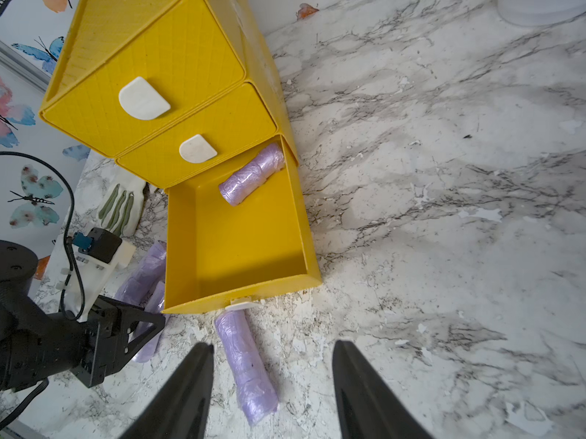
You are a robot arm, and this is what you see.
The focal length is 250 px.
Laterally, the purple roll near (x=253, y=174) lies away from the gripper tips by 19 mm to the left.
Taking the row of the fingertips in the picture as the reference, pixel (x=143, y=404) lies below it.
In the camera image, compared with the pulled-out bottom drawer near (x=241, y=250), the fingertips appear lower.
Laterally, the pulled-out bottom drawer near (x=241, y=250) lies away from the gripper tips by 37 mm to the left.
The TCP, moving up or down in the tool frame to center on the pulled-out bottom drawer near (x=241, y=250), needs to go 102 mm down.
